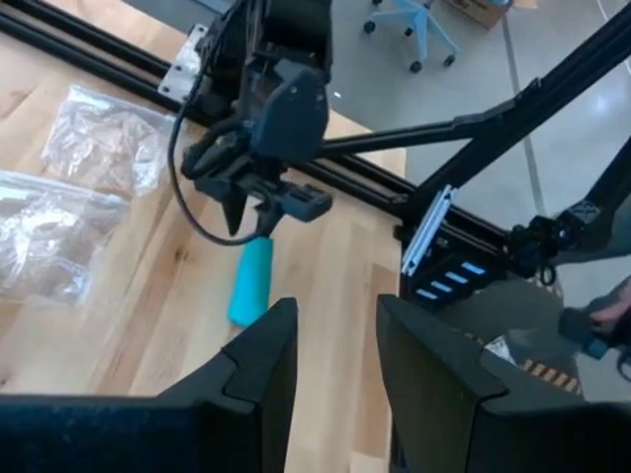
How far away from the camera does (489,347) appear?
64.24 inches

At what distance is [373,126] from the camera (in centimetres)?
213.4

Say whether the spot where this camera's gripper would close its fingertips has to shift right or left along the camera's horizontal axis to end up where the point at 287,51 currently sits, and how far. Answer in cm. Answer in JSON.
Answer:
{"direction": "left", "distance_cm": 3.0}

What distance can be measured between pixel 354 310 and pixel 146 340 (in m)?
0.280

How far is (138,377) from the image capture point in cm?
43.1

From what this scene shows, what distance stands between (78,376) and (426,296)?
0.661 meters

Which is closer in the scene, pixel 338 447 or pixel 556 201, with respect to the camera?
pixel 338 447

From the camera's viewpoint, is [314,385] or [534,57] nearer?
[314,385]

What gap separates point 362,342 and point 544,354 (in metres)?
1.530

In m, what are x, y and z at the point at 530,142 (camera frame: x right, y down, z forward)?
(1.372, -0.602, 2.791)

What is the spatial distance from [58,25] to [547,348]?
6.446 feet

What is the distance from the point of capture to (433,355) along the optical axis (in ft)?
0.237

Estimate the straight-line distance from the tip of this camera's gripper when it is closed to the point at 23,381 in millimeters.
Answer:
408

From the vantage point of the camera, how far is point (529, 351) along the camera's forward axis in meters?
1.749

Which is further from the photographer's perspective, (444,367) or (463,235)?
(463,235)

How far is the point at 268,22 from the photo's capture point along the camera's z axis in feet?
1.193

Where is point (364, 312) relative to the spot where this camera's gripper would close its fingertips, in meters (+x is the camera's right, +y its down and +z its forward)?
(0.065, 0.087, 0.497)

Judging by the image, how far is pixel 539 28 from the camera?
3.903 m

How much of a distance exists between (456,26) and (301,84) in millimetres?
3307

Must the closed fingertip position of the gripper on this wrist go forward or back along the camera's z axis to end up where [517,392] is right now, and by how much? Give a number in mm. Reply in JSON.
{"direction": "back", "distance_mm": 50}

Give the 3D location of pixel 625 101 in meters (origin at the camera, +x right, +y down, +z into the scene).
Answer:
(2.754, -1.202, 3.917)

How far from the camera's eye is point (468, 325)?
1677mm

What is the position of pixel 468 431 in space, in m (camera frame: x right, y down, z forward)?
(0.022, 0.028, 0.061)

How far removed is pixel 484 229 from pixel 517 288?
1306 mm

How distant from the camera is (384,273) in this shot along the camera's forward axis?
660 millimetres

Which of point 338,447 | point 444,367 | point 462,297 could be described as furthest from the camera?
point 462,297

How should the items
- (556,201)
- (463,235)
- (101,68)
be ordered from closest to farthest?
(101,68) < (463,235) < (556,201)
